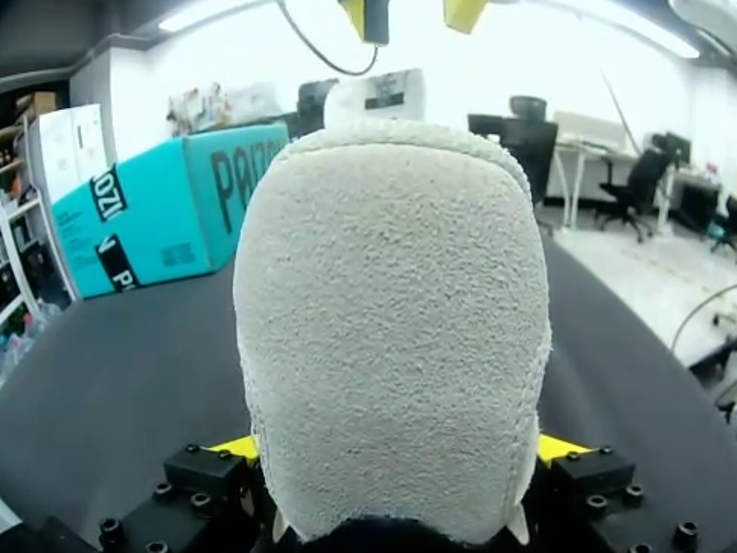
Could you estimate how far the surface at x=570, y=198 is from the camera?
284 cm
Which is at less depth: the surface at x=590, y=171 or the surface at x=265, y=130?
The surface at x=265, y=130
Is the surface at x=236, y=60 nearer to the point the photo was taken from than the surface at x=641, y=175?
No
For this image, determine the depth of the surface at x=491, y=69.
248 cm
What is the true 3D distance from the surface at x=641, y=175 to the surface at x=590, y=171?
99 cm
